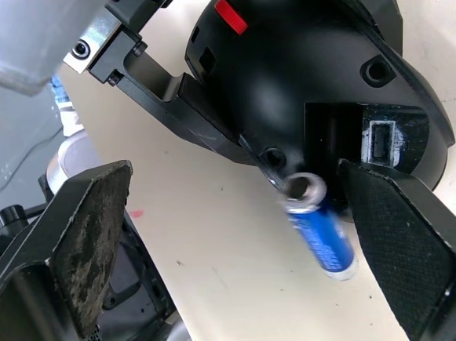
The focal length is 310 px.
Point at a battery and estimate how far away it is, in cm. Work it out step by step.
Location: (323, 235)
Edge pixels: (294, 173), (340, 280)
Span in pixels = √((340 − 294)² + (280 − 173)²) = 116 px
True span ≈ 3.9 cm
Distance = focal length × true span ÷ span in pixels = 310 × 3.9 ÷ 116 = 10.4 cm
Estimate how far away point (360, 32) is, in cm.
9.2
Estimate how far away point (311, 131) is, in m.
0.10
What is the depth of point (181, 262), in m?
0.15
